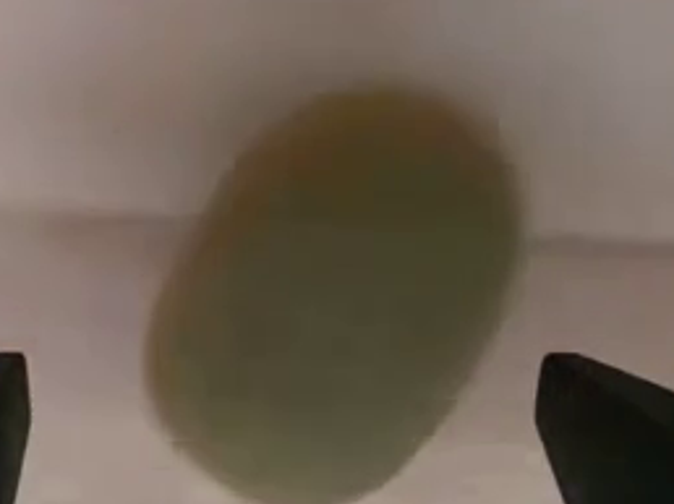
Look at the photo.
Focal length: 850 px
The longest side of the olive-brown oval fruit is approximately 9 cm.
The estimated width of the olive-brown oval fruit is 6 cm.
